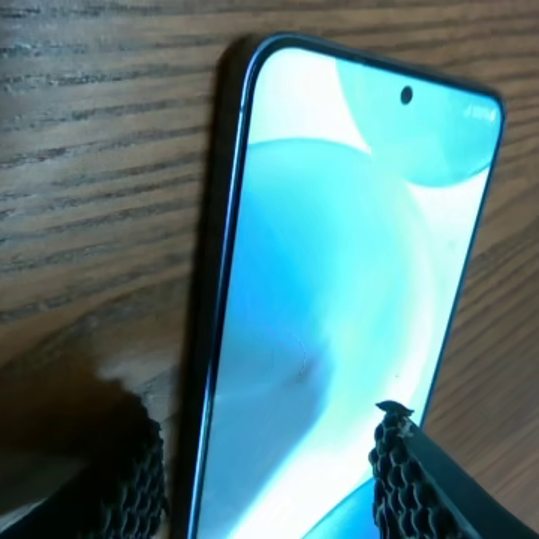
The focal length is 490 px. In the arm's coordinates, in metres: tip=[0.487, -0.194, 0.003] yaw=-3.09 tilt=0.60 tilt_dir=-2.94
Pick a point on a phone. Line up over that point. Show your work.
Phone: at (357, 142)
Where the gripper would land: (235, 429)
Gap right in the image ~ 0.026 m
Gap up in the image ~ 0.055 m
Image right, in the arm's axes = (cos(yaw), sin(yaw)) = (cos(-3.09), sin(-3.09)) = (-0.999, -0.052)
Image up, in the arm's axes = (-sin(yaw), cos(yaw)) = (0.052, -0.999)
Move = gap right * image right + gap up * image up = 0.026 * (-0.999, -0.052) + 0.055 * (0.052, -0.999) = (-0.023, -0.056) m
New position = tip + move = (0.487, -0.194) + (-0.023, -0.056) = (0.464, -0.250) m
Distance to move = sqrt((-0.023)**2 + (-0.056)**2) = 0.061 m
Lined up to begin with (within 0.02 m)? 0.061 >= 0.02, so no
